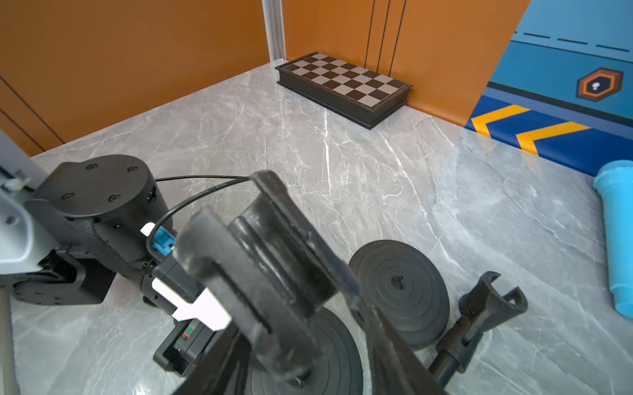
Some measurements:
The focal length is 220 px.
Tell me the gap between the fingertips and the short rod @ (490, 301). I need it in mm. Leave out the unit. 205
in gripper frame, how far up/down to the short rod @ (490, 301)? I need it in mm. down by 88
